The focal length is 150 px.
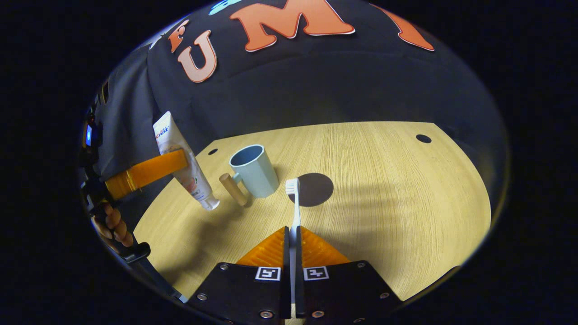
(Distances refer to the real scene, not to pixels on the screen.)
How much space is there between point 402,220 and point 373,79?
1.399 feet

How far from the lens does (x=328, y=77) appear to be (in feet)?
1.160

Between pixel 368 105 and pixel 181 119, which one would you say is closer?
pixel 368 105

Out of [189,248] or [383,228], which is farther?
[189,248]

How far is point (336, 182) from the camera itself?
261 millimetres

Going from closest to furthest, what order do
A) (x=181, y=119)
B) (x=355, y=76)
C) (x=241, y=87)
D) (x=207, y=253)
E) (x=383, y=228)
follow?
(x=383, y=228), (x=207, y=253), (x=355, y=76), (x=241, y=87), (x=181, y=119)

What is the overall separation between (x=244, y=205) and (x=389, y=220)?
0.265 m

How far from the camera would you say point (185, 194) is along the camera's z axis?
36.6cm

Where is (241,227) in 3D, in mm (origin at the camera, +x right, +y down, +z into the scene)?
(-88, 123, 227)

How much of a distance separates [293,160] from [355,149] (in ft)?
0.515

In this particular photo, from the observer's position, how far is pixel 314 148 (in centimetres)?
38.0

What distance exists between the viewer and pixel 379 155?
0.930ft

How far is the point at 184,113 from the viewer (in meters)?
0.629

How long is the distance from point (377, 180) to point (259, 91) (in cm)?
50.3

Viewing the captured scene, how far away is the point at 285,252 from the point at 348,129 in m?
0.433

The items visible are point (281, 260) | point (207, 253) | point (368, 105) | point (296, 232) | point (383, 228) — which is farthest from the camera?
point (368, 105)

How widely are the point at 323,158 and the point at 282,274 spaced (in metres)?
0.301

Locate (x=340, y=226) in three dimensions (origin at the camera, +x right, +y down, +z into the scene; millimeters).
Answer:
(72, 99, 185)

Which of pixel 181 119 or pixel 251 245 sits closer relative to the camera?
pixel 251 245

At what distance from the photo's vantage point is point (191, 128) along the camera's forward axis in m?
0.712

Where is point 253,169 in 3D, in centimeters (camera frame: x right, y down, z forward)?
(-6.3, 0.3, 23.5)

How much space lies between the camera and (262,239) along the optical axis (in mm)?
199

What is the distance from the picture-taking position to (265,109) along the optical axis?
1.720 ft
